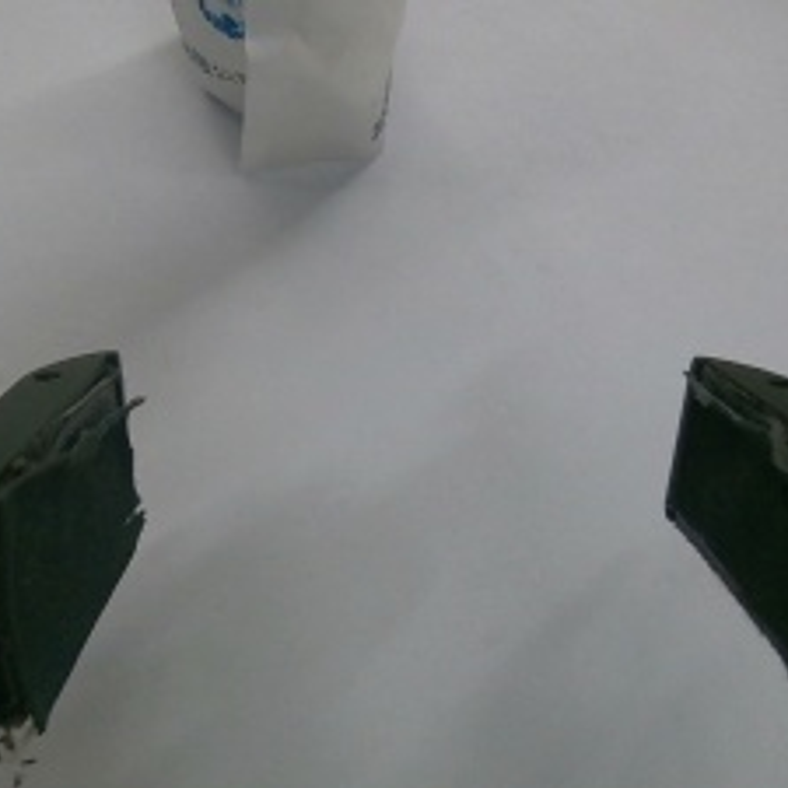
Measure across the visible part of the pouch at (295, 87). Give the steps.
True size ≈ 4.1 cm
Opposite edges: (201, 87), (390, 87)
Size in pixels = 390 − 201 = 189 px
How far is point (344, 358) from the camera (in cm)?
14.7
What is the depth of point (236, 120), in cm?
17.4
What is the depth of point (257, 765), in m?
0.111
